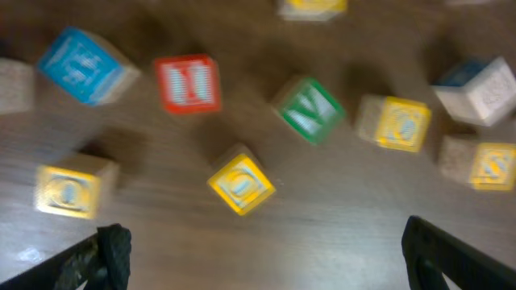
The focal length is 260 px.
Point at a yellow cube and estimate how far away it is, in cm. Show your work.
Location: (240, 184)
Endpoints: (221, 196), (259, 166)
Apparent size = √((259 - 221)² + (196 - 166)²) = 48 px
True size ≈ 3.1 cm
Distance = focal length × true size / apparent size = 260 × 3.1 / 48 = 16.8 cm
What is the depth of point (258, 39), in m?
0.175
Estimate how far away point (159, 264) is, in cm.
21.0
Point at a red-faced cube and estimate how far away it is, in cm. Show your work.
Location: (189, 72)
Endpoints: (185, 55), (190, 113)
Apparent size = √((190 - 185)² + (113 - 55)²) = 58 px
True size ≈ 3.3 cm
Distance = focal length × true size / apparent size = 260 × 3.3 / 58 = 14.8 cm
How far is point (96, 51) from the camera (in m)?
0.140
